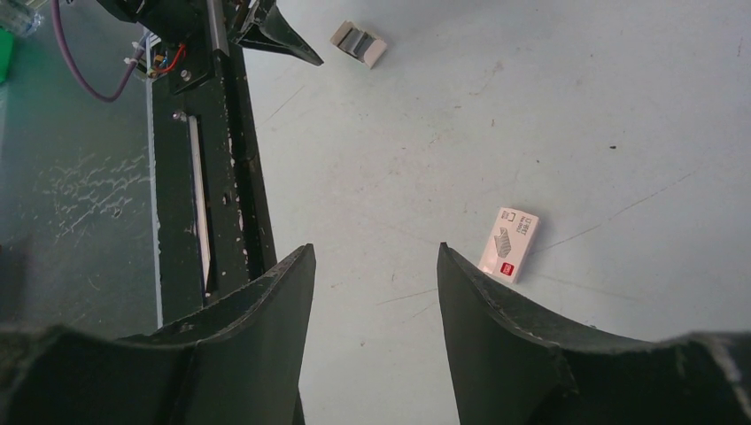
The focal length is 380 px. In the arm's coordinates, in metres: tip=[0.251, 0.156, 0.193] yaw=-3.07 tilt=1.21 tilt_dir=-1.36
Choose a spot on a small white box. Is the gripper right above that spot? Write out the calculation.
Small white box: pixel (514, 229)
Where the gripper would land: (454, 293)
Error right in the picture ≈ 0.052 m
Error up in the picture ≈ 0.045 m
Picture right, in the arm's axes = (cos(yaw), sin(yaw)) = (cos(-3.07), sin(-3.07)) = (-0.997, -0.072)
Picture up, in the arm's axes = (-sin(yaw), cos(yaw)) = (0.072, -0.997)
Move = error right * picture right + error up * picture up = 0.052 * (-0.997, -0.072) + 0.045 * (0.072, -0.997) = (-0.049, -0.049) m
Goal = tip + move = (0.251, 0.156) + (-0.049, -0.049) = (0.202, 0.107) m
Distance to move = sqrt((-0.049)^2 + (-0.049)^2) = 0.069 m
Lined up (within 0.02 m)? 0.069 >= 0.02, so no
